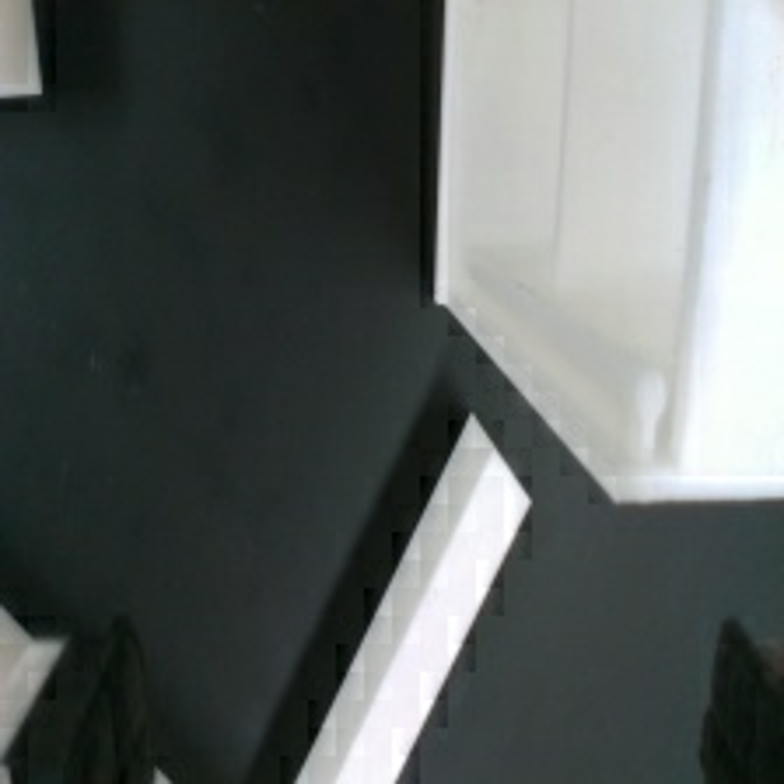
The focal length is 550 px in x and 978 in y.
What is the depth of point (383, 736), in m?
0.217
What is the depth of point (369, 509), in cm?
23.7
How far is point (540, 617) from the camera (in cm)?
25.7
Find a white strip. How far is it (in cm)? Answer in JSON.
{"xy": [477, 509], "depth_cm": 21.2}
